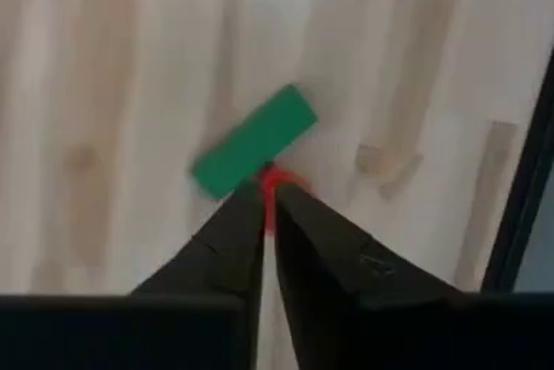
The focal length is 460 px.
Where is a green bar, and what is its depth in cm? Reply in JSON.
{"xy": [253, 142], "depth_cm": 25.5}
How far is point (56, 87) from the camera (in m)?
0.252
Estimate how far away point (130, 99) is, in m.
0.256
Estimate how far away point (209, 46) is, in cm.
25.2
